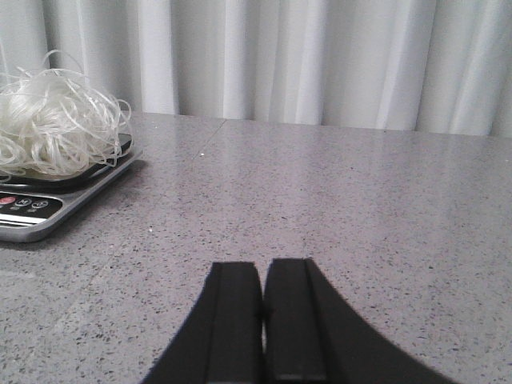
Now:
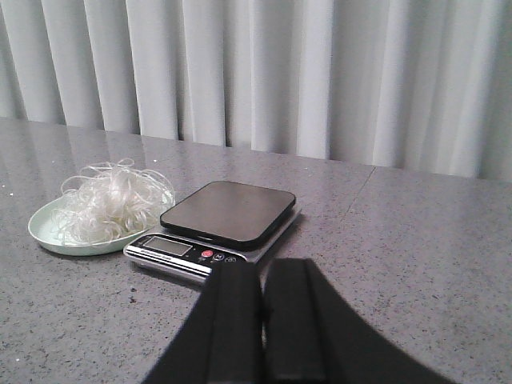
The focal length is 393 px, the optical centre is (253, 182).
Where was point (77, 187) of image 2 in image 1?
out of view
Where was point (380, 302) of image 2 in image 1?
[228, 229]
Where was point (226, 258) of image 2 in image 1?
[34, 202]
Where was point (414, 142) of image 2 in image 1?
[261, 93]
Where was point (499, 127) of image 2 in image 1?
[335, 75]
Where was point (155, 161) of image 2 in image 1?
out of view
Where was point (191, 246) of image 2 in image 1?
out of view
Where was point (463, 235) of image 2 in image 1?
[309, 167]
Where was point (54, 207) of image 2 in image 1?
out of view
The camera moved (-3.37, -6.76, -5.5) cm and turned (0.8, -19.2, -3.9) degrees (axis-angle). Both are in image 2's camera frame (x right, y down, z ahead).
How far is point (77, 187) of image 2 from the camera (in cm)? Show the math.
Match in image 1: out of view, so can't triangulate
Depth ≈ 67.2 cm
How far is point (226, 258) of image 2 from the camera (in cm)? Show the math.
Match in image 1: (34, 202)
Lens distortion: small
Corrected for the turn = (34, 202) rotated by (-0.8, 19.2, 3.9) degrees = (183, 196)
Shift in y = 196 − 258 = -62 px
Pixels from centre = 196 − 182 = 14 px
Depth = (focal length × move down − pixels from centre × move ahead) ÷ shift = (393 × (-6.76) − 14 × (-5.5)) ÷ (-62) = (-2656.68 − (-77)) ÷ (-62) = -2579.68 ÷ (-62) = 41.6 cm
